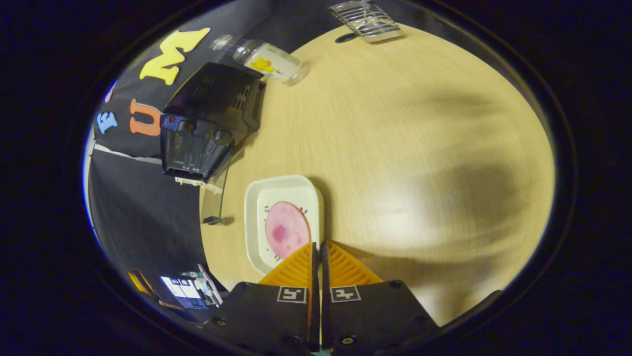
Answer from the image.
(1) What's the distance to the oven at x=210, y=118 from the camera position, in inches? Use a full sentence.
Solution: The oven at x=210, y=118 has a depth from the camera of 8.2 inches.
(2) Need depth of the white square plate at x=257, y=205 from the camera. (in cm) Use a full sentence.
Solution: The estimated depth of the white square plate at x=257, y=205 from the camera is 22.8 centimetres.
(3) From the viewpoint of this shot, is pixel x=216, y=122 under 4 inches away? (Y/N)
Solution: N
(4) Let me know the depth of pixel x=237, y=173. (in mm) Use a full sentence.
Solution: The z-distance from the camera to pixel x=237, y=173 is 332 millimetres.
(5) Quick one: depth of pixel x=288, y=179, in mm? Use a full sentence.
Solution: Pixel x=288, y=179 appears at a camera distance of 174 millimetres.
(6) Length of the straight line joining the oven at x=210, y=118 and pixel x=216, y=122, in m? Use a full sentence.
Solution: The distance separating the oven at x=210, y=118 and pixel x=216, y=122 is roughly 0.014 metres.
